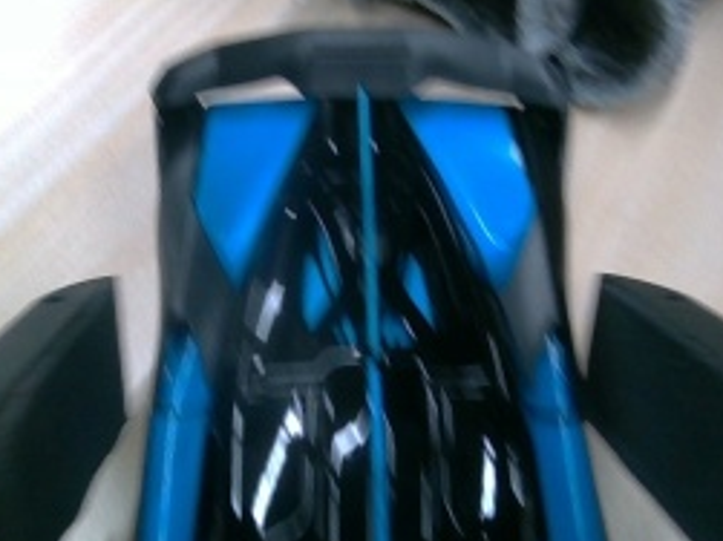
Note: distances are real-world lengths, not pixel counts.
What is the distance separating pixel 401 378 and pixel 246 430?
0.022m

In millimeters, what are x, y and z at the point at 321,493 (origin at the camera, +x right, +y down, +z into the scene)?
(-5, 28, 78)

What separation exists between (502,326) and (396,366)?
1.6 cm

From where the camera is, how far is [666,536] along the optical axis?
0.110 metres

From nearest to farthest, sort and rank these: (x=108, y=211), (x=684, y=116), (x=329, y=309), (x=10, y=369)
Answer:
(x=10, y=369) < (x=329, y=309) < (x=108, y=211) < (x=684, y=116)

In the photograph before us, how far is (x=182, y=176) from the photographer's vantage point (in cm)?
9.3

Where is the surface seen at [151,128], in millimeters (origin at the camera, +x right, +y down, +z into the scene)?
(-47, -32, 136)

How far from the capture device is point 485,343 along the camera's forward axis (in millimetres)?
87

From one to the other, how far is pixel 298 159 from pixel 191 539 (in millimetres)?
54

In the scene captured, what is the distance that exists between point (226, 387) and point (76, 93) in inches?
3.67

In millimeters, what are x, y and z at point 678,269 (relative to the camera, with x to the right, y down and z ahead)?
(63, 0, 133)

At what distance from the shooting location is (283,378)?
8.2 centimetres

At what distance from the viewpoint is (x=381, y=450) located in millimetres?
80

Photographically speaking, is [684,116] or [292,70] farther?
[684,116]

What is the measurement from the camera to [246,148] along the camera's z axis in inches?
3.68

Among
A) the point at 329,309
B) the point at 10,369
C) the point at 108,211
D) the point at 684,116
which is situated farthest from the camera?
the point at 684,116

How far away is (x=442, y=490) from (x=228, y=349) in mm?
33

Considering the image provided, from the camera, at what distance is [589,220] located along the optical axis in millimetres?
136

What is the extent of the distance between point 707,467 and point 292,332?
0.167 ft

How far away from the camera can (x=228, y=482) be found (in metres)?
0.078

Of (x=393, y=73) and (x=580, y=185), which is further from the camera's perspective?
(x=580, y=185)

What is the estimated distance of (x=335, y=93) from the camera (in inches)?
3.79

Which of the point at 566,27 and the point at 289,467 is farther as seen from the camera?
the point at 566,27
